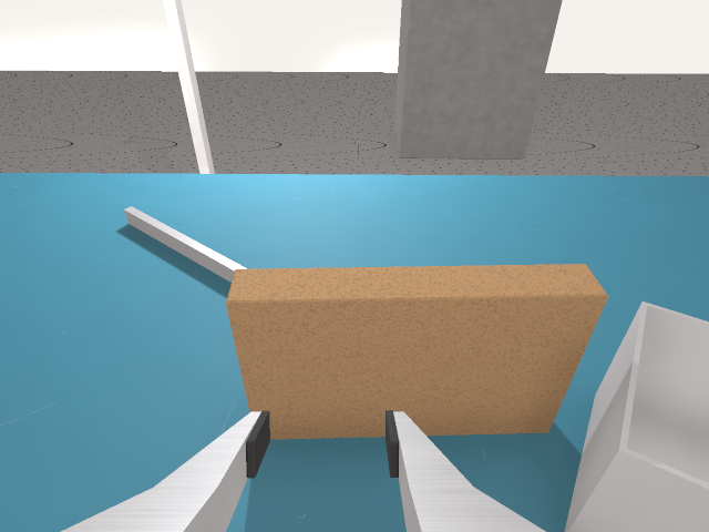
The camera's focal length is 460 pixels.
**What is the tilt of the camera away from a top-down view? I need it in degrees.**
53 deg

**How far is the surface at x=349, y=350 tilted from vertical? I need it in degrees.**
0 deg

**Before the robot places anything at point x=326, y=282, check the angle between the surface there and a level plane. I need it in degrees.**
0 deg

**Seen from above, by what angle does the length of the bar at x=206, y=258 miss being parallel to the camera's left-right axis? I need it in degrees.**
37 deg

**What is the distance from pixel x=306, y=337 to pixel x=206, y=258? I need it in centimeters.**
21.8 cm

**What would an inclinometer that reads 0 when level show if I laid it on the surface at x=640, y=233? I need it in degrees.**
0 deg

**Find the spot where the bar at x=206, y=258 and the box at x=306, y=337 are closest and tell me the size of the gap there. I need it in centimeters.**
12.3 cm

